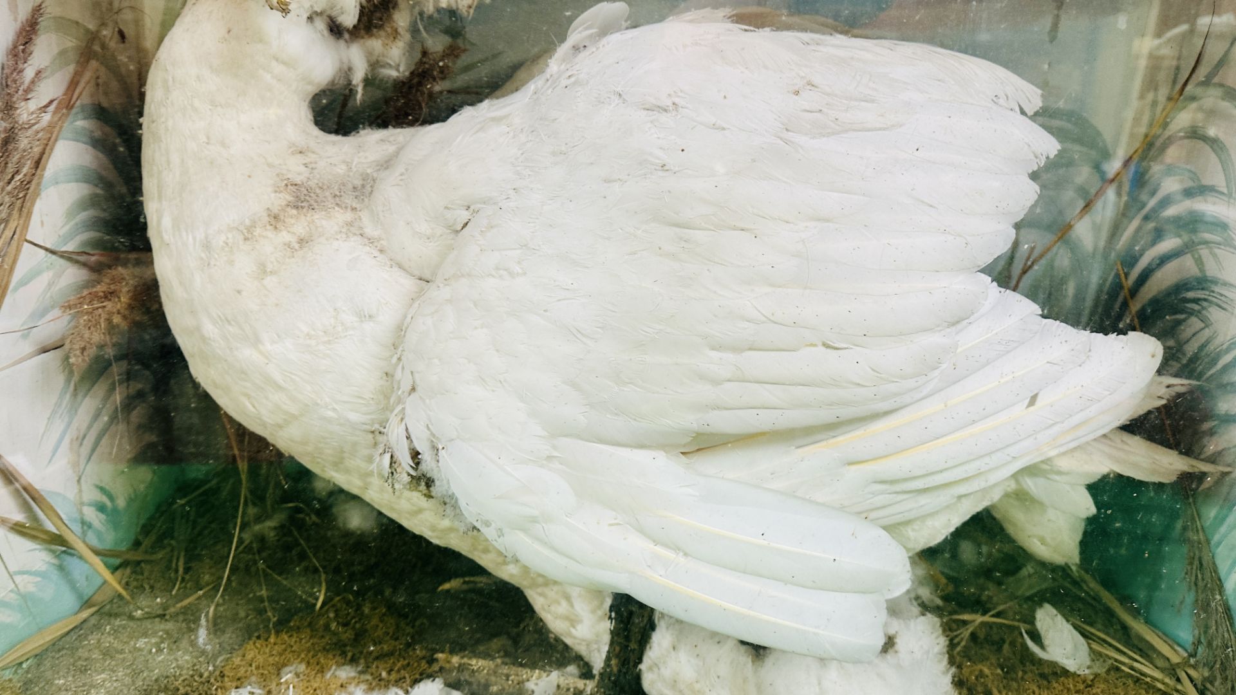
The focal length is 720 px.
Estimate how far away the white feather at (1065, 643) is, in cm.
100.5
